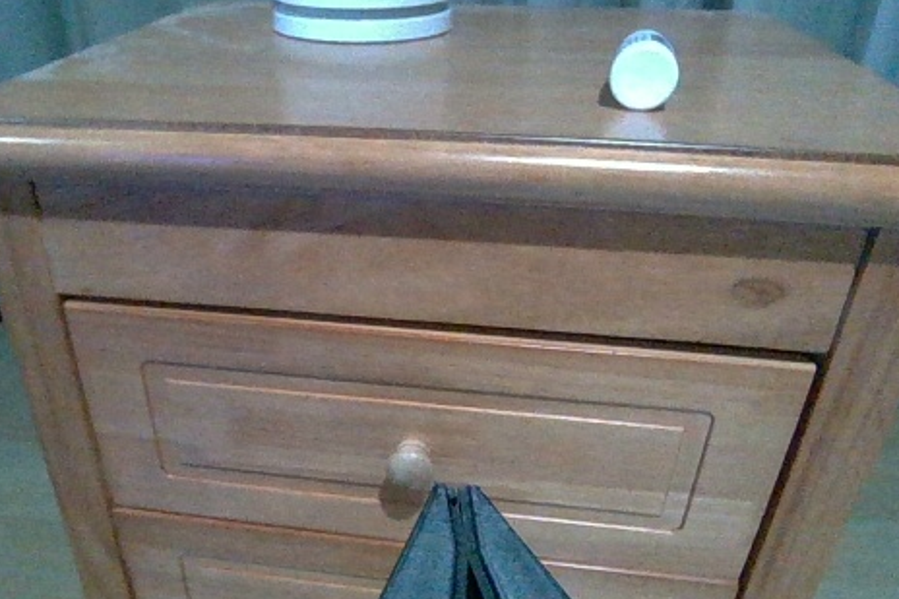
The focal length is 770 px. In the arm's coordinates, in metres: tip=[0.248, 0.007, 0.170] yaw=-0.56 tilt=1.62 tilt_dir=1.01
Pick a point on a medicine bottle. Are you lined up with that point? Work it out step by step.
Medicine bottle: at (644, 70)
Where the gripper would land if lowered straight down: below the picture
Error right in the picture: about 0.109 m
Error up in the picture: about 0.293 m
Picture right, in the arm's axes = (cos(yaw), sin(yaw)) = (cos(-0.56), sin(-0.56)) = (0.847, -0.531)
Picture up, in the arm's axes = (-sin(yaw), cos(yaw)) = (0.531, 0.847)
Move = error right * picture right + error up * picture up = 0.109 * (0.847, -0.531) + 0.293 * (0.531, 0.847) = (0.248, 0.190) m
Target = tip + move = (0.248, 0.007) + (0.248, 0.190) = (0.496, 0.197) m
Length of the move = sqrt(0.248^2 + 0.190^2) = 0.312 m
Lined up (within 0.02 m)? 0.312 >= 0.02, so no
